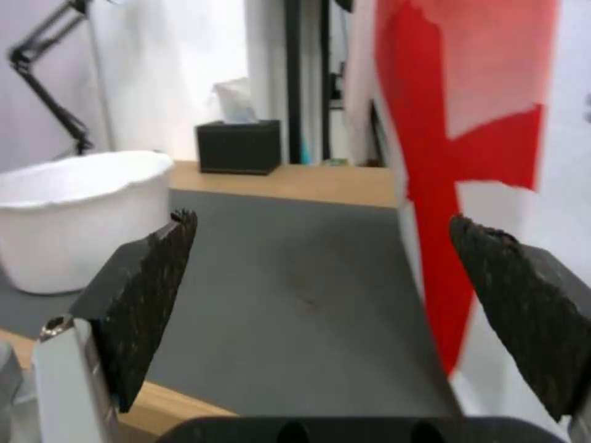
Q1. Find the distance between the black tissue box at <231, 148> and the camera. Give it in millimeters.
A1. 768 millimeters.

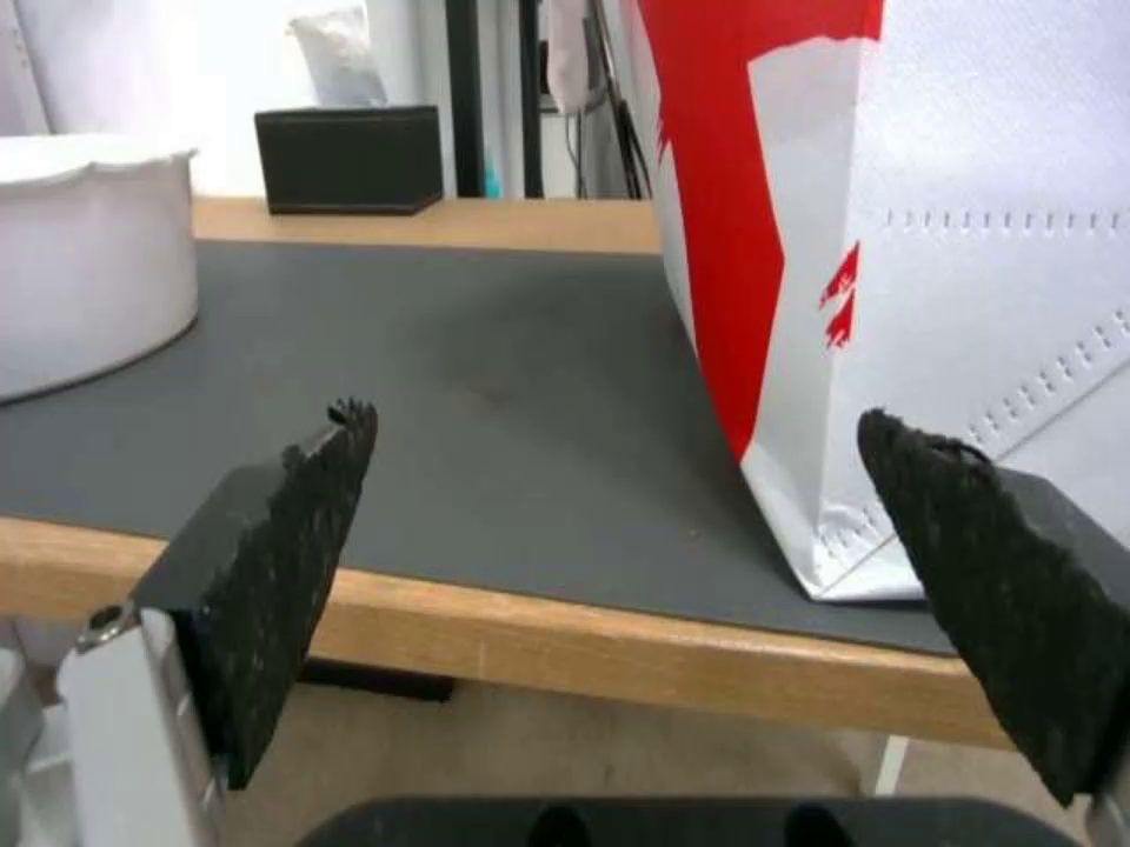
Q2. Find the distance between the bag at <892, 180> and the camera. Give it in millimeters.
A2. 165 millimeters.

